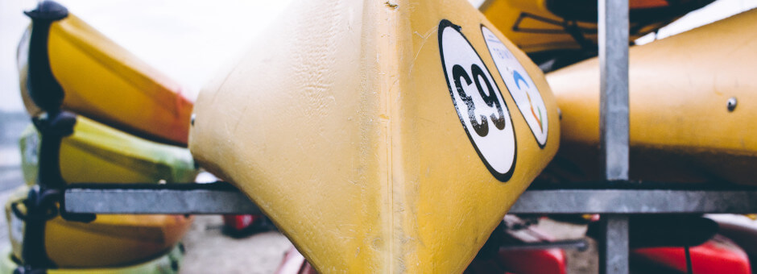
Question: Along whichever side is longest, how long is the white circular sticker at <477, 102>, in millimetres? A rough figure will do. Just the number.
Answer: 190

Question: What's the depth of the white circular sticker at <477, 102> in this frame, in millimetres? A rough figure will do. Just the number.
Answer: 460

